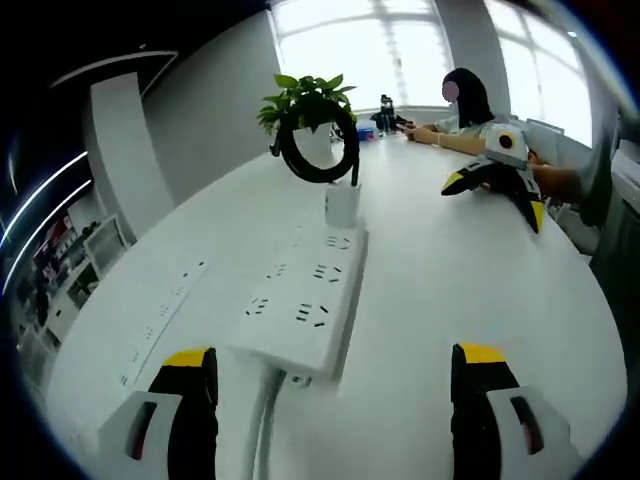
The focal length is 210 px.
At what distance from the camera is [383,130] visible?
102.6 centimetres

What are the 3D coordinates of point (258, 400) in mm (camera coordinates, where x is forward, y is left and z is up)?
(124, 53, -111)

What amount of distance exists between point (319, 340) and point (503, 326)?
156mm

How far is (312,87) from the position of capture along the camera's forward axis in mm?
580

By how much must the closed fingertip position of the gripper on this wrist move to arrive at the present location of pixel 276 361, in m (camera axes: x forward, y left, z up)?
(0.010, 0.035, -0.028)

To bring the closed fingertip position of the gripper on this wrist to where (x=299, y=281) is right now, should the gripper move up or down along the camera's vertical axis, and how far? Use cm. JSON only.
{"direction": "up", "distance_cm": 2.5}

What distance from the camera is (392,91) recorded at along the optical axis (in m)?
1.544

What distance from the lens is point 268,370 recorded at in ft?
0.466

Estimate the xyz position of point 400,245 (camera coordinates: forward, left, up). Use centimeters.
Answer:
(24.1, -8.5, 0.8)

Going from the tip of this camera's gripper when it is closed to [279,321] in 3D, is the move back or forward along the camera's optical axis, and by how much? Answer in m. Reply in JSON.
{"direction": "forward", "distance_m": 0.027}

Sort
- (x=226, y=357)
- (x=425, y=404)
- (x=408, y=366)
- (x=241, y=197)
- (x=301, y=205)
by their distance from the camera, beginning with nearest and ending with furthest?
(x=425, y=404)
(x=408, y=366)
(x=226, y=357)
(x=301, y=205)
(x=241, y=197)

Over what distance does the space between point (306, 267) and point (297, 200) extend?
10.27 inches

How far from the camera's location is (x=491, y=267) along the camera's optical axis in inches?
7.03

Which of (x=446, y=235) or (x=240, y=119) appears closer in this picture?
(x=446, y=235)

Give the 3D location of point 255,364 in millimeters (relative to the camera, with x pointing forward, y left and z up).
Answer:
(154, 62, -95)

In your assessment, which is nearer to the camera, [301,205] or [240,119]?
[301,205]

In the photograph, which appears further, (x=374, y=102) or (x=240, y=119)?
(x=240, y=119)

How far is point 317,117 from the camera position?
589 millimetres

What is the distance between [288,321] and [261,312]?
1.03 inches

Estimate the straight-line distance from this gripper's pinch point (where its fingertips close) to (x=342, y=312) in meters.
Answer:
0.038

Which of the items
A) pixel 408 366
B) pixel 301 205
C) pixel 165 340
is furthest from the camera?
pixel 301 205

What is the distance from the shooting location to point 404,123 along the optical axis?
3.329 ft

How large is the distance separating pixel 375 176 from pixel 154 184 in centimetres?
291.0

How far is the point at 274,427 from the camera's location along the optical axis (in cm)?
10.9

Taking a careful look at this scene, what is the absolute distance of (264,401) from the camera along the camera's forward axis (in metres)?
0.124

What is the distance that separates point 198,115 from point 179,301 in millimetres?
2867

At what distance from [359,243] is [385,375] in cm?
13.7
